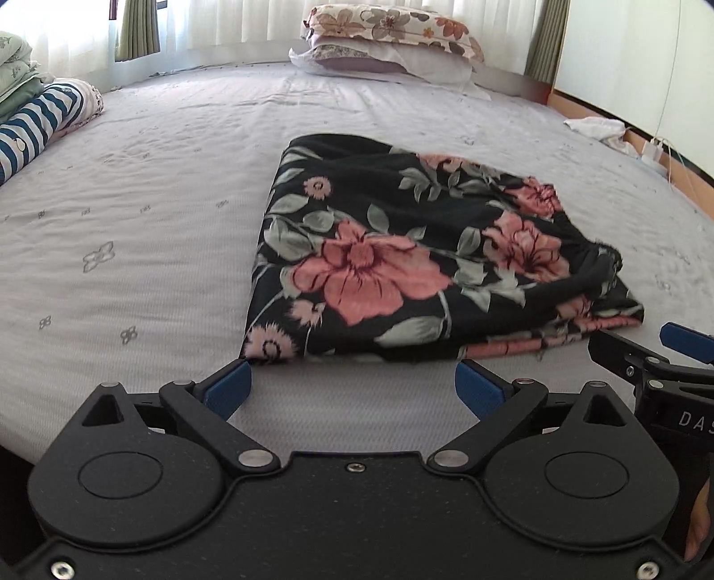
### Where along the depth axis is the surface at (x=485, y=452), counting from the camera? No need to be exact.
roughly 60 mm

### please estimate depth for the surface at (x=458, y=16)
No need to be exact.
roughly 1279 mm

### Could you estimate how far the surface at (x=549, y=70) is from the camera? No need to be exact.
roughly 1361 mm

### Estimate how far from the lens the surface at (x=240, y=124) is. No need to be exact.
roughly 490 mm

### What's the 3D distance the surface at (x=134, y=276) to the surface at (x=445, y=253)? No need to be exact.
roughly 227 mm

